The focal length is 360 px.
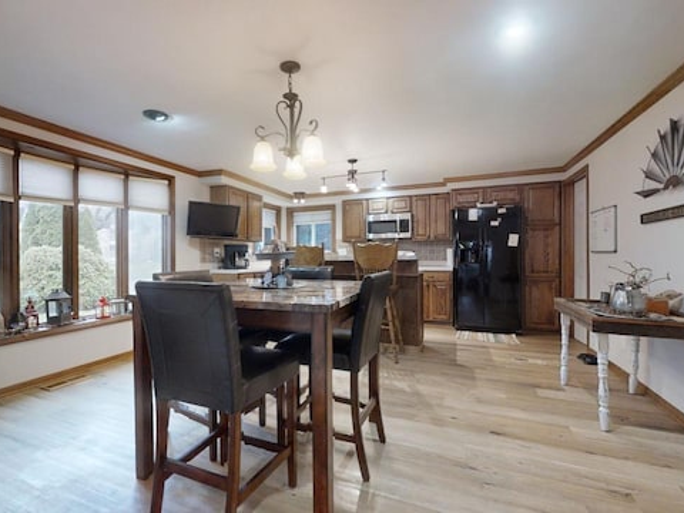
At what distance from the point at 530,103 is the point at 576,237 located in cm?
264

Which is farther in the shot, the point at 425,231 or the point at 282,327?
the point at 425,231

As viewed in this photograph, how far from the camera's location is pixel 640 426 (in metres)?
2.46

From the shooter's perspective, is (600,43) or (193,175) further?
(193,175)

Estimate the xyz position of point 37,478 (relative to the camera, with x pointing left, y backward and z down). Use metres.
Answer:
(1.52, -1.68, 1.11)

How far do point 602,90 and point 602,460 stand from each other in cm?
240

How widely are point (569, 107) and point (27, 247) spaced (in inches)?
184

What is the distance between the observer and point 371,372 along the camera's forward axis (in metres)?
2.04

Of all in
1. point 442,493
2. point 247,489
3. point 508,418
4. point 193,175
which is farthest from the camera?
point 193,175

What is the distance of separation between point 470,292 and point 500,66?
3438 mm

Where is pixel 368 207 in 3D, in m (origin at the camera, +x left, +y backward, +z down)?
(-0.43, -6.35, -0.85)

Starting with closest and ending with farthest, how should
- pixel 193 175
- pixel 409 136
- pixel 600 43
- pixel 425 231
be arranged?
pixel 600 43, pixel 409 136, pixel 193 175, pixel 425 231

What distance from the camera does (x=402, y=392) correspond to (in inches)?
115

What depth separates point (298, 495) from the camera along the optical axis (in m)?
1.66

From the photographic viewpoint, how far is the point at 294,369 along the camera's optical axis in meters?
1.69

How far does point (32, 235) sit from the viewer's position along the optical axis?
9.77ft

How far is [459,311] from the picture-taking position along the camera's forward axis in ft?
17.3

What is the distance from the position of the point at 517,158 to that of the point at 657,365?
2656 millimetres

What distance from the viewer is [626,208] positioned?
3258 millimetres

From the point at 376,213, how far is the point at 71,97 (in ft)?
15.2

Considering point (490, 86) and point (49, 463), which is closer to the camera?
point (49, 463)

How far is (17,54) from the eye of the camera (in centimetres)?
191

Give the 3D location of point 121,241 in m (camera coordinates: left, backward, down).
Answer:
(2.43, -3.78, -0.16)
